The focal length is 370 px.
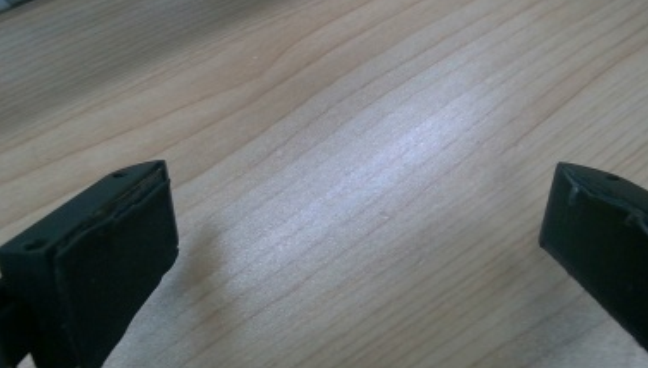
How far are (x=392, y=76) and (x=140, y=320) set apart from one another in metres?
0.108

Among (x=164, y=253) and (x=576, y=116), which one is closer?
(x=164, y=253)

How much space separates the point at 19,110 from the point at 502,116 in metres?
0.161

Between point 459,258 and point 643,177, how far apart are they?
0.067 meters

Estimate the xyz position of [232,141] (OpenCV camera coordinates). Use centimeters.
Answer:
(-2.9, -1.4, 12.0)

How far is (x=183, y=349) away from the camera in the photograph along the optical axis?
96 millimetres

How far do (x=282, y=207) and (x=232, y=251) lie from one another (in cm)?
1.9

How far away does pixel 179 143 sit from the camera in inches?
4.70

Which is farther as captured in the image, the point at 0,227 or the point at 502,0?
the point at 502,0

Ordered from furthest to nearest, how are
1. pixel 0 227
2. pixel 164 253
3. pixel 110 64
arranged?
pixel 110 64
pixel 0 227
pixel 164 253

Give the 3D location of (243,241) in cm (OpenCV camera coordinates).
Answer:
(-2.3, 1.6, 10.7)

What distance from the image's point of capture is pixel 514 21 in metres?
0.140

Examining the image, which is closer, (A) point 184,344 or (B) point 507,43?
(A) point 184,344

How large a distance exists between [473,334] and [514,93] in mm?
81

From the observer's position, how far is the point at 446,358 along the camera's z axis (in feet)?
0.309

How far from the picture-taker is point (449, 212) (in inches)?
4.31

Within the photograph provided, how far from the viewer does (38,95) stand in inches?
5.00

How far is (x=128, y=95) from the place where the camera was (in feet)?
0.416

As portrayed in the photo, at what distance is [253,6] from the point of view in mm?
143

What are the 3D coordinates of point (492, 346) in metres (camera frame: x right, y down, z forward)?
(0.044, 0.042, 0.095)

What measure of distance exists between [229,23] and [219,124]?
4.5 centimetres

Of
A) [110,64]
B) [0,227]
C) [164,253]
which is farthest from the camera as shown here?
[110,64]

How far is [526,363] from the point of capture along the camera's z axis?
9.3 cm
